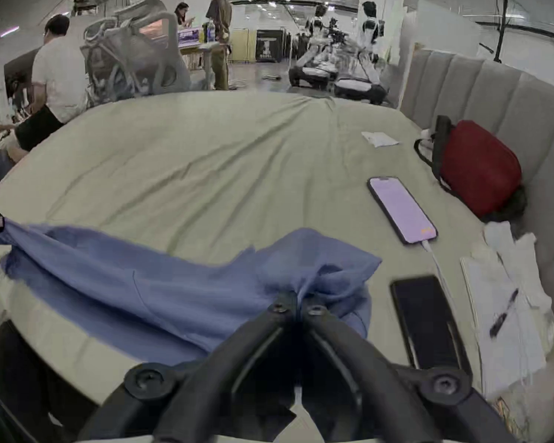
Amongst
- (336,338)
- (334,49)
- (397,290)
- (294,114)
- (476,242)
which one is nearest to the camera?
(336,338)

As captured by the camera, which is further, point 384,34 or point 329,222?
point 384,34

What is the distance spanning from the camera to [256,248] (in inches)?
10.96

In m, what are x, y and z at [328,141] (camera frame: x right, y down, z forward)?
(0.130, -0.207, 0.507)

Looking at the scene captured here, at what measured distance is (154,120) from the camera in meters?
0.622

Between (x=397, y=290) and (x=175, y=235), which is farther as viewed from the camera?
(x=175, y=235)

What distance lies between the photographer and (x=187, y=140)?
19.59 inches

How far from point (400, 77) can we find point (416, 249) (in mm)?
3134

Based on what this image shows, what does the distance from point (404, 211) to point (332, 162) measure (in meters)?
0.192

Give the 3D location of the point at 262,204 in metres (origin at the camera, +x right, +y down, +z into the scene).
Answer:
(-0.023, -0.028, 0.337)

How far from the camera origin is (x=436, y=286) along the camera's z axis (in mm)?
222

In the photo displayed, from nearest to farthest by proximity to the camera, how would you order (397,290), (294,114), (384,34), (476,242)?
(397,290) < (476,242) < (294,114) < (384,34)

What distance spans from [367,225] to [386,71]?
11.472 ft

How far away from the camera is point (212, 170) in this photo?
400mm

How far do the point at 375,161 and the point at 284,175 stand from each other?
0.228 m

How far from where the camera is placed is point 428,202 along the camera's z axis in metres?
0.347

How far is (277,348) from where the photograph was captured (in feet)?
0.244

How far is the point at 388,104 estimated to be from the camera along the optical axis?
8.449 feet

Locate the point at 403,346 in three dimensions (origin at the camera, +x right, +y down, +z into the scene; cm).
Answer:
(13.4, 14.3, 18.1)

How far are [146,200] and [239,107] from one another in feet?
1.757

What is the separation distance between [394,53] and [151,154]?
3541 millimetres

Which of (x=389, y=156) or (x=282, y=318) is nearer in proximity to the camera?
(x=282, y=318)

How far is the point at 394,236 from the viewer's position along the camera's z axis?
29.5 cm
